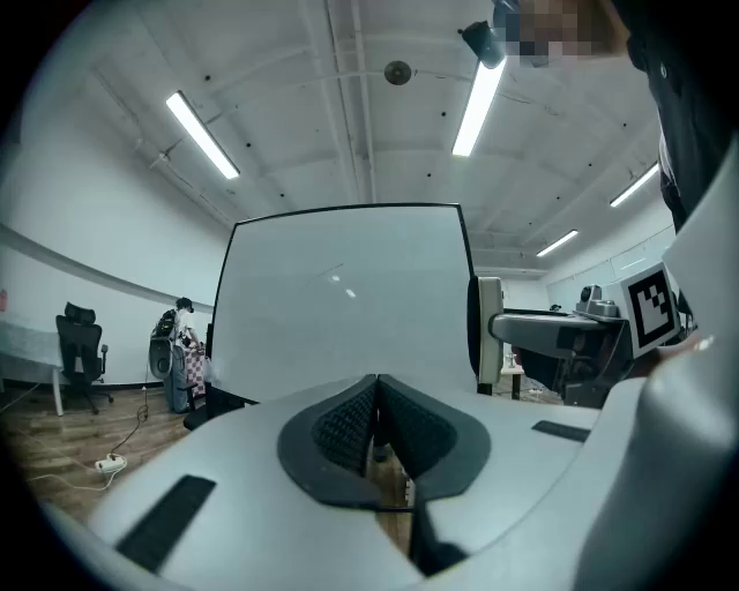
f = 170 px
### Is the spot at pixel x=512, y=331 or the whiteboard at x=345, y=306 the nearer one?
The spot at pixel x=512, y=331.

